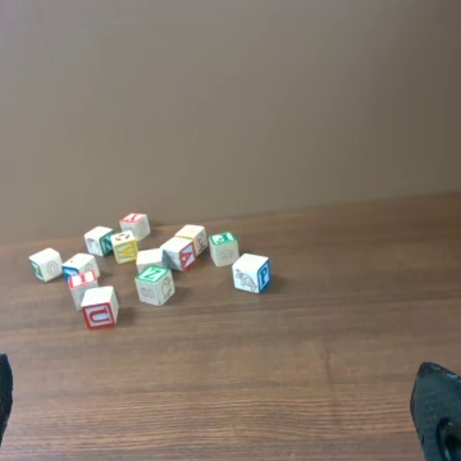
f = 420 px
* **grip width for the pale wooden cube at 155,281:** 3.9 cm.
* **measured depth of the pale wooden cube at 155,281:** 44.6 cm.
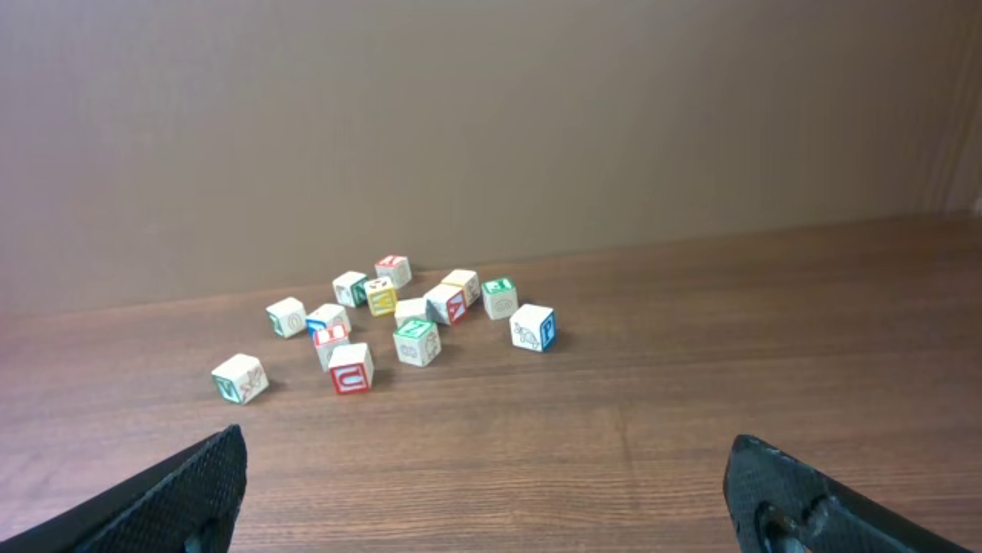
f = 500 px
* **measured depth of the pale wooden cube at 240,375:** 43.3 cm.
